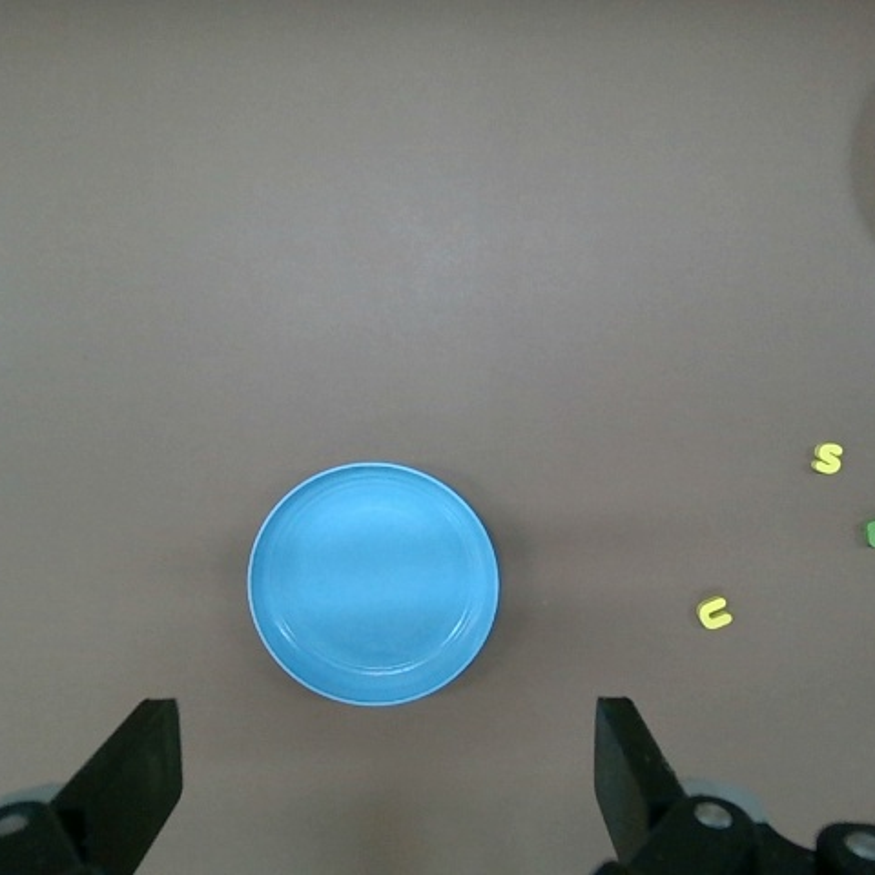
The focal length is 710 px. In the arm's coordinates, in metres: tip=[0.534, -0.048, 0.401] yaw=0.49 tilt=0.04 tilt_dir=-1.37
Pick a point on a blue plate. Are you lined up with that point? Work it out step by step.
Blue plate: at (374, 564)
Where the gripper would land: (427, 457)
Offset right in the picture ~ -0.045 m
Offset up in the picture ~ -0.086 m
Picture right, in the arm's axes = (cos(yaw), sin(yaw)) = (cos(0.49), sin(0.49)) = (0.882, 0.471)
Picture up, in the arm's axes = (-sin(yaw), cos(yaw)) = (-0.471, 0.882)
Move = offset right * picture right + offset up * picture up = -0.045 * (0.882, 0.471) + (-0.086) * (-0.471, 0.882) = (0.001, -0.097) m
Target = tip + move = (0.534, -0.048) + (0.001, -0.097) = (0.535, -0.145) m
Distance to move = sqrt(0.001**2 + (-0.097)**2) = 0.097 m
Lined up (within 0.02 m)? 0.097 >= 0.02, so no
